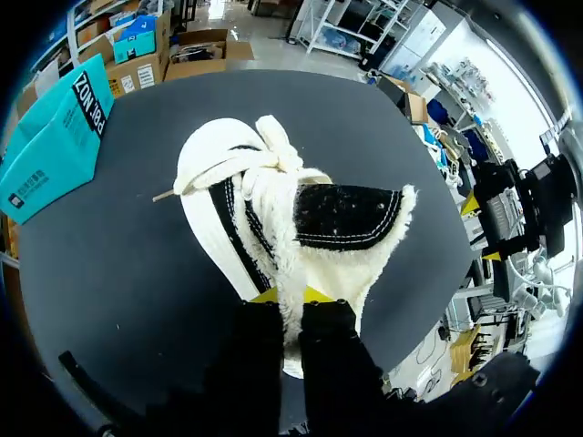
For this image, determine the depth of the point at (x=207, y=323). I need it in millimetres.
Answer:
182 mm
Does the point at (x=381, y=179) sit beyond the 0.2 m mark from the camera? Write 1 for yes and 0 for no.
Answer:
1
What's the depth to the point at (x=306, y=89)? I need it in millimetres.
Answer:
391 mm
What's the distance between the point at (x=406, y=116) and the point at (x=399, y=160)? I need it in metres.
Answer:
0.931 m
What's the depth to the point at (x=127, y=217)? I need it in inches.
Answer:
7.5 in
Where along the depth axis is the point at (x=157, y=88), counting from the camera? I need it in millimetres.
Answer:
279 mm
